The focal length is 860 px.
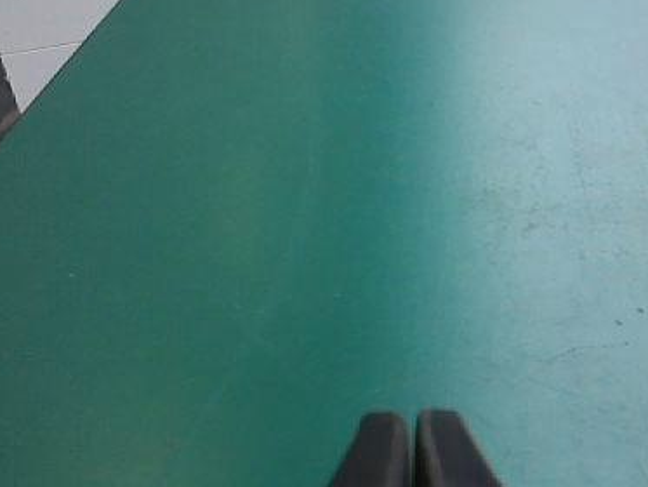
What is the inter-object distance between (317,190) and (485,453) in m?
0.209

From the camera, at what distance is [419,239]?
1.490 ft

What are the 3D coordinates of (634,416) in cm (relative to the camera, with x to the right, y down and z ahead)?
(12.8, 7.2, 34.5)

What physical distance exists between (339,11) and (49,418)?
0.435m

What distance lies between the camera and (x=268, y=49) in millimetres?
657

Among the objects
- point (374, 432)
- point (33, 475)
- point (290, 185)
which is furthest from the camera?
point (290, 185)

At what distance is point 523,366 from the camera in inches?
14.71

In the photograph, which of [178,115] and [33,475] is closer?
[33,475]

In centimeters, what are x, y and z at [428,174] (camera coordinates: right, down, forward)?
(6.1, -4.1, 50.1)

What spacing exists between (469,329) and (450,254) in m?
0.057

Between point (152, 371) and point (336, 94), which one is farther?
point (336, 94)

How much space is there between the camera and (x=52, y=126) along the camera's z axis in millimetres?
589

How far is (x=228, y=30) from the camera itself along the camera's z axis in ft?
2.271

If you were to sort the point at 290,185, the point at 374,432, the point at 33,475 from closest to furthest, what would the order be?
the point at 374,432, the point at 33,475, the point at 290,185

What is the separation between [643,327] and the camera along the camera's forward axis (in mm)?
384

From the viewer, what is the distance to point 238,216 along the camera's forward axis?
48.7 centimetres

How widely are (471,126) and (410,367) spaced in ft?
0.704

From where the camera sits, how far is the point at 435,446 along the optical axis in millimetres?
103

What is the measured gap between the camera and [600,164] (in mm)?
492

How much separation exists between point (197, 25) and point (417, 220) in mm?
324

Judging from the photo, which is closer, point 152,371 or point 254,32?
point 152,371

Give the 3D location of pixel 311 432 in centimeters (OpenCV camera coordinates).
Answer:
(-0.5, 7.8, 35.8)

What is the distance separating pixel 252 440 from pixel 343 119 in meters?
0.265
